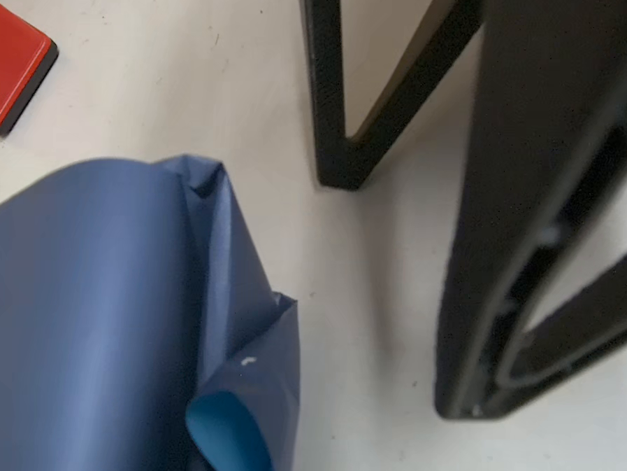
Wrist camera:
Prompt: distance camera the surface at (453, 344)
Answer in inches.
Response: 3.2 in

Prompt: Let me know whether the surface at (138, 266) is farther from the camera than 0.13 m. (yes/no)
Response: No

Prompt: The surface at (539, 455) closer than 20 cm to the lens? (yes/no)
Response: Yes

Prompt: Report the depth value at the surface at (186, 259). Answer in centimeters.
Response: 9.8 cm

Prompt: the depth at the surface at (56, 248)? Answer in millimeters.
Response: 98 mm

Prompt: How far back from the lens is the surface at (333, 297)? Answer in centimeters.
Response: 15.3 cm

